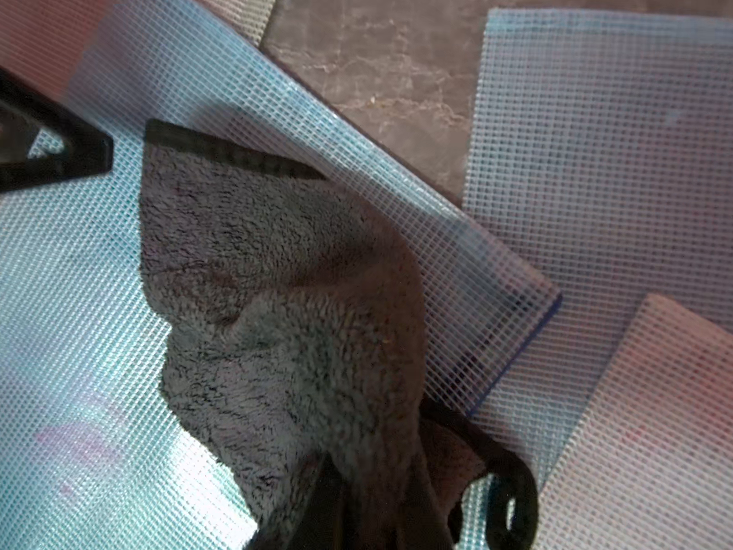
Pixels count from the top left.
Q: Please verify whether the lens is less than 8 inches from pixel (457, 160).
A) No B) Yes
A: B
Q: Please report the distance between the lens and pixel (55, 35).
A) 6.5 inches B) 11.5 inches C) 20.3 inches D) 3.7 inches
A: A
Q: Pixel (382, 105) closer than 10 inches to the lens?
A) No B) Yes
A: B
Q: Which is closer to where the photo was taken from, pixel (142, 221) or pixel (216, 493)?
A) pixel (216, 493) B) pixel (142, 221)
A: B
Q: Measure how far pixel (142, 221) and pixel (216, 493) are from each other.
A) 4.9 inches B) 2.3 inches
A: A
